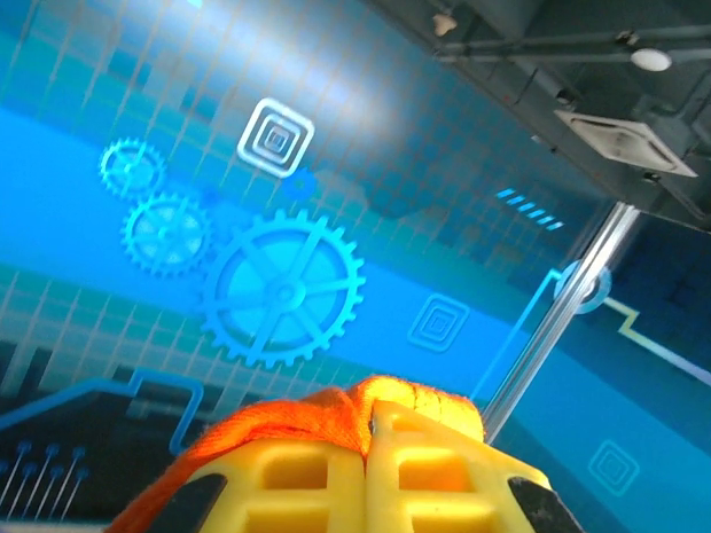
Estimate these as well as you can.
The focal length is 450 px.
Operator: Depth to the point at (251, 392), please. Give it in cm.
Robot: 79.7 cm
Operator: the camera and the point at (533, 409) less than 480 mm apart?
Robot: no
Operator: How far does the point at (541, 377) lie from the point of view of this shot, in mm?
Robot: 989 mm
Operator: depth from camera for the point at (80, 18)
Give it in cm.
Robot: 50.9 cm
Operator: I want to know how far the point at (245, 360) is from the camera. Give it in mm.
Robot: 769 mm
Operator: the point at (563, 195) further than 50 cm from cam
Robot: yes
